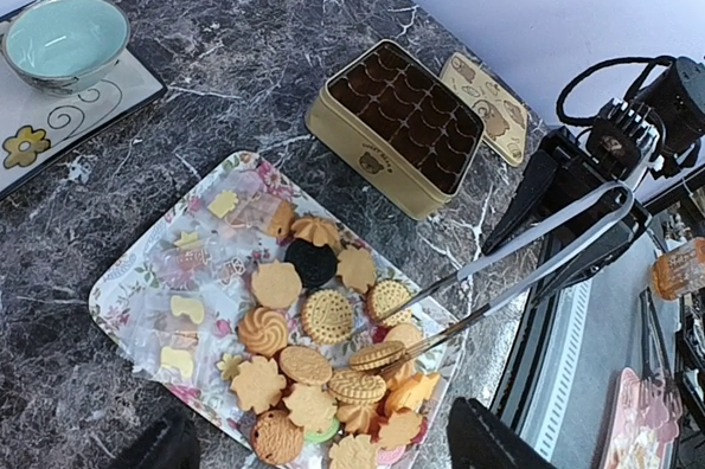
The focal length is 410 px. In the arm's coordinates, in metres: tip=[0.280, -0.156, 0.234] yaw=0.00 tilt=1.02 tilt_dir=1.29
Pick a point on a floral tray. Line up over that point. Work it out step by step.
Floral tray: at (134, 274)
Spot straight below the gripper: (202, 425)
Gap right in the image ≈ -0.064 m
Gap up in the image ≈ 0.110 m
Image right, in the arm's axes = (cos(yaw), sin(yaw)) = (cos(0.00), sin(0.00)) = (1.000, 0.000)
Image up, in the arm's axes = (-sin(yaw), cos(yaw)) = (0.000, 1.000)
Move = gap right × image right + gap up × image up = -0.064 × (1.000, 0.000) + 0.110 × (0.000, 1.000) = (-0.064, 0.110) m
New position = tip + move = (0.280, -0.156) + (-0.064, 0.110) = (0.216, -0.046) m
Distance to move = √((-0.064)² + 0.110²) = 0.127 m
Lined up before moving (within 0.02 m)? 0.127 ≥ 0.02, so no
